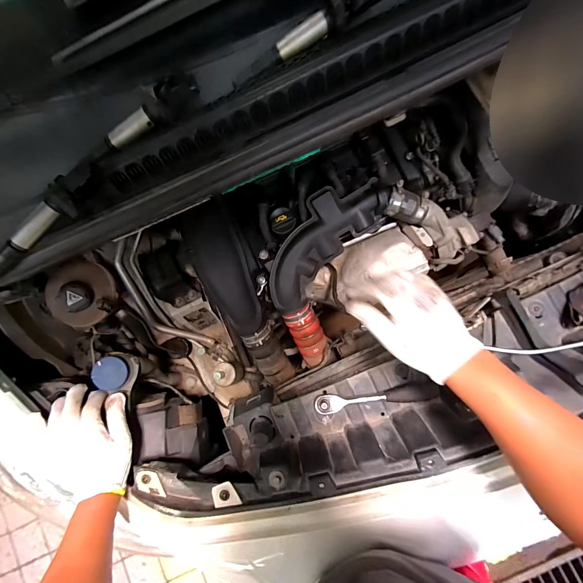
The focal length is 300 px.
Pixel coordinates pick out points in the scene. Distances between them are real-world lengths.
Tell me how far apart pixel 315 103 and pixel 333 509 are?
0.55 m

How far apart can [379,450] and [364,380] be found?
10.5 centimetres

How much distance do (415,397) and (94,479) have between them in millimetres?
518

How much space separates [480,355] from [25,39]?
631 millimetres

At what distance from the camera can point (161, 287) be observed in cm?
67.6

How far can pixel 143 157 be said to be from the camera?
14.49 inches

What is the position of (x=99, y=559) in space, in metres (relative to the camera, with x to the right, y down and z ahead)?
(-0.232, 0.324, 0.366)

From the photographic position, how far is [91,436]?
474 millimetres

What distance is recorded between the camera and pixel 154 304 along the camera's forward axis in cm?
76.5

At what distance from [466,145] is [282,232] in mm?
376

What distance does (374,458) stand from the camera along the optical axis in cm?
44.1

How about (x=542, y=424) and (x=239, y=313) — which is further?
(x=239, y=313)

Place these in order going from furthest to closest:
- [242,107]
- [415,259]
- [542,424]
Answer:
[415,259] > [242,107] > [542,424]

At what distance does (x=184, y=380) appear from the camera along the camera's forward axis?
82.5cm

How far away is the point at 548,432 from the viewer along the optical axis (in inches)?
11.40

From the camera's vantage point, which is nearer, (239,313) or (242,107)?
(242,107)

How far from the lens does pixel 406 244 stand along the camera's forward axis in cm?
58.3

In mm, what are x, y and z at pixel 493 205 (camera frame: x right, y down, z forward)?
(393, -166, 587)

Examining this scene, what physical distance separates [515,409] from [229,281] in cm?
44.9

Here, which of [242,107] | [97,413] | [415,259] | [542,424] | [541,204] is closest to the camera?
[542,424]

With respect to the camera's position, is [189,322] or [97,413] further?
[189,322]

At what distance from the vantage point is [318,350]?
0.63 meters

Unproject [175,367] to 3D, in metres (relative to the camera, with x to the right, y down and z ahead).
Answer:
(-0.312, 0.203, 0.812)
